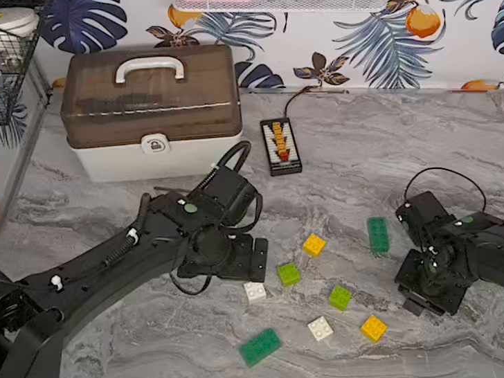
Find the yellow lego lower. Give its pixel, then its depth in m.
(373, 328), 0.866 m
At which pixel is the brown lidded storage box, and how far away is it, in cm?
(129, 113), 90.1 cm
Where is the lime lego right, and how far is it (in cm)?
(340, 298), 90.2 cm
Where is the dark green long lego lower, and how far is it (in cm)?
(260, 347), 85.1 cm
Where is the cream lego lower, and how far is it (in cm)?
(319, 327), 86.1 cm
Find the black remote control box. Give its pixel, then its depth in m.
(283, 158), 1.088 m
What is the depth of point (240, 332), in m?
0.878
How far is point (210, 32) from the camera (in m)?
1.150
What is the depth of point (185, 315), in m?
0.899
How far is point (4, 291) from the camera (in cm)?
45.5
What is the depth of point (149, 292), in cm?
92.7
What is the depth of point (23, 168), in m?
1.139
